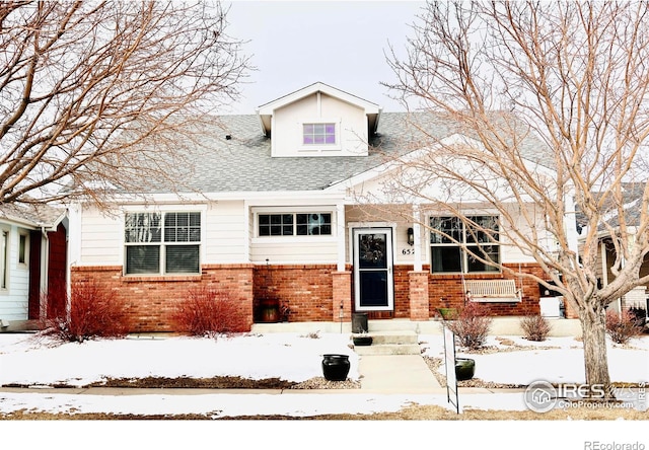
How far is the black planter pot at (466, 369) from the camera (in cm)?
953.9
